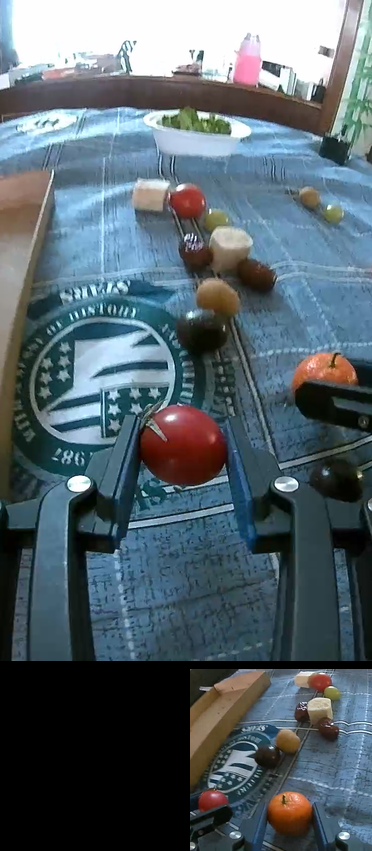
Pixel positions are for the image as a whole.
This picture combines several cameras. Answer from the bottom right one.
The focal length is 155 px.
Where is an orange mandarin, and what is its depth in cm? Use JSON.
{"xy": [290, 812], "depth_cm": 10.0}
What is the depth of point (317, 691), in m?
0.23
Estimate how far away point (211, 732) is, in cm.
20.0
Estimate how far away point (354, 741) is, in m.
0.15
